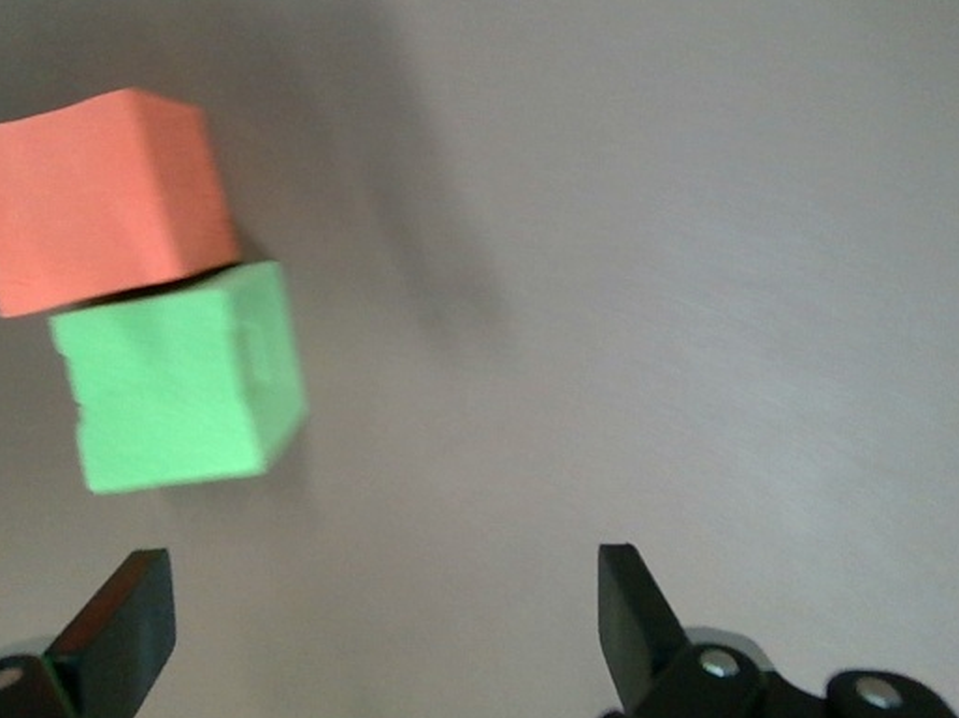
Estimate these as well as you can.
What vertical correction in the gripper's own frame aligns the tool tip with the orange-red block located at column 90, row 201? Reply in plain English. Go 8.1 cm up.
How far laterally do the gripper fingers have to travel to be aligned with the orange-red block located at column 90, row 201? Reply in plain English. Around 9.3 cm left.
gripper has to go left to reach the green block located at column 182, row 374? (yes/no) Yes.
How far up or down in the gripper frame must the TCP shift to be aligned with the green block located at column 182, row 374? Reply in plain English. It's 2.8 cm up.
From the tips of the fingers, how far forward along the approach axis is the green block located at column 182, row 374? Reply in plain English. About 6.0 cm.
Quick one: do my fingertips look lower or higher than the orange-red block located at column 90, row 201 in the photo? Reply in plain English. The fingertips are lower in the photo.
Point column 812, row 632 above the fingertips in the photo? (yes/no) No.
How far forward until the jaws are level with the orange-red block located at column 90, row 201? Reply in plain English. 6.6 cm.
